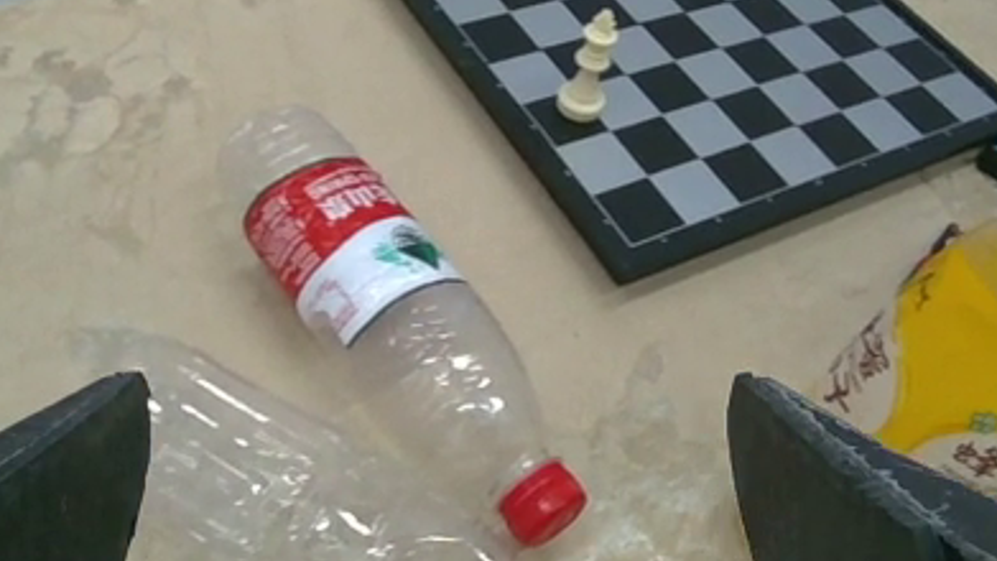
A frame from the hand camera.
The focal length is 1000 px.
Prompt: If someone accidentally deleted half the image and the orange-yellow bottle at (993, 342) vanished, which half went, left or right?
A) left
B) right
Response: B) right

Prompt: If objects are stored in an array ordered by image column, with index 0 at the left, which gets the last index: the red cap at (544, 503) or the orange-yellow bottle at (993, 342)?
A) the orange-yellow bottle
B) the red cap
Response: A) the orange-yellow bottle

